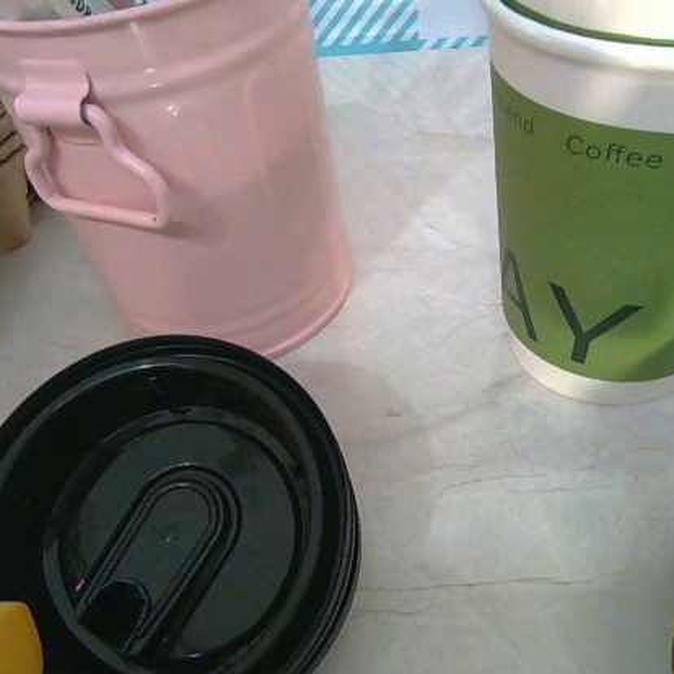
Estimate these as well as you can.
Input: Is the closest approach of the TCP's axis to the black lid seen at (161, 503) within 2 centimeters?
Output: No
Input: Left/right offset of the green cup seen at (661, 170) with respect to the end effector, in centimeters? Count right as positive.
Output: 6
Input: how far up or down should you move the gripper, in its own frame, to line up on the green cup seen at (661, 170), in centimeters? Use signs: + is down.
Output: -6
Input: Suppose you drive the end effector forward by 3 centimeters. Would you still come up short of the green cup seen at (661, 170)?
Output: Yes
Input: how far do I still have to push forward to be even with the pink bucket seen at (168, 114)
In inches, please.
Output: 4
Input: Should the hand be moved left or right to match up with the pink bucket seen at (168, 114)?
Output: left
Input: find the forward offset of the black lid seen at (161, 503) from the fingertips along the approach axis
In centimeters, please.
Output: 6
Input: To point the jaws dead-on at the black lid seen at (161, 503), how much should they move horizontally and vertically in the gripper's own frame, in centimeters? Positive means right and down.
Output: -5, 2
